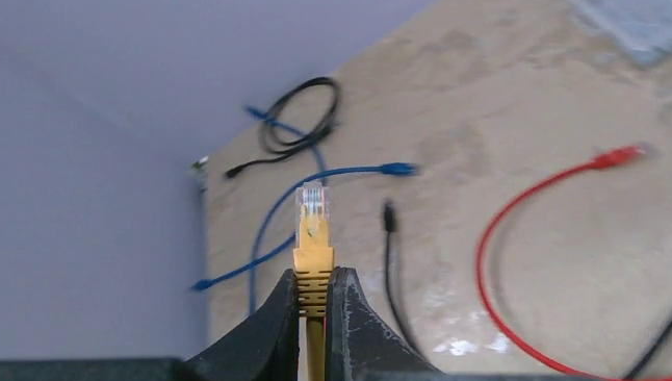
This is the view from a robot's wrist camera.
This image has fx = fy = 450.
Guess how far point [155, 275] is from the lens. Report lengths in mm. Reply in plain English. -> 581mm, roughly.
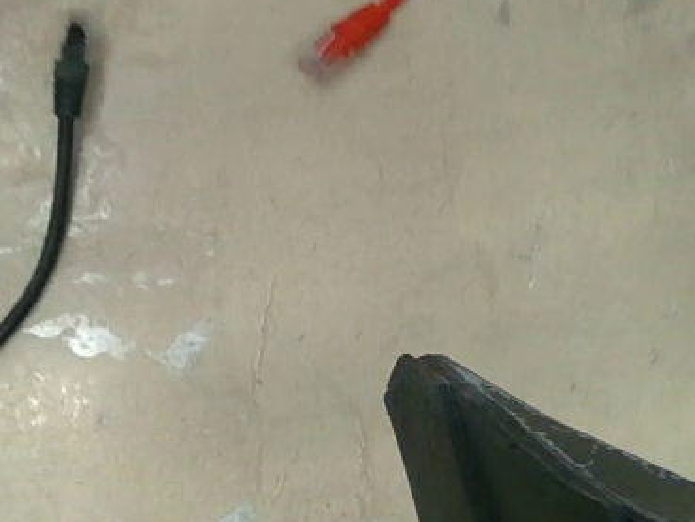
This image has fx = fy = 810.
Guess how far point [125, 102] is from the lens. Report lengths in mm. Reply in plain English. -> 319mm, roughly.
